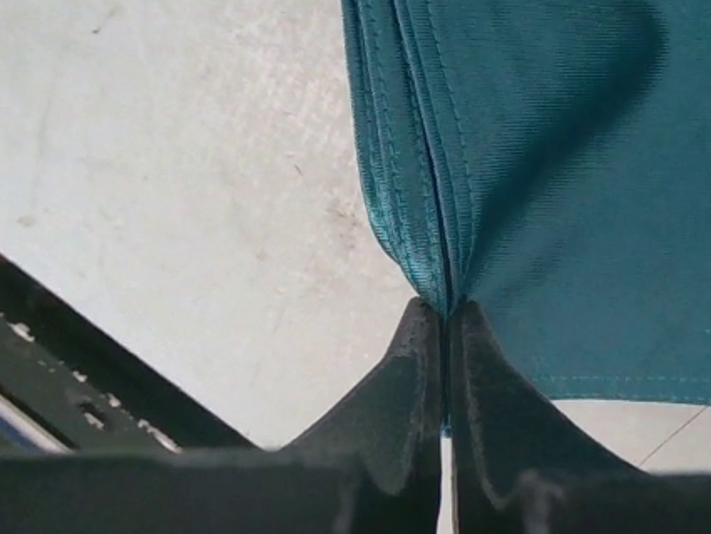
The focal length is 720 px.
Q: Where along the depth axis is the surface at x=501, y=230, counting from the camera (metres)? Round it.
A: It's about 0.17 m away.
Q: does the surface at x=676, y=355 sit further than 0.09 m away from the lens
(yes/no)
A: Yes.
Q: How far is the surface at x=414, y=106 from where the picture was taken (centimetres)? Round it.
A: About 14 cm.
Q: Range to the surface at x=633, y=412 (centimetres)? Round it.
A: The camera is 20 cm from the surface at x=633, y=412.
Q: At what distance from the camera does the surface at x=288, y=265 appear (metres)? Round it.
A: The depth is 0.24 m.
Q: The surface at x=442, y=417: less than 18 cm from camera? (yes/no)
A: Yes.
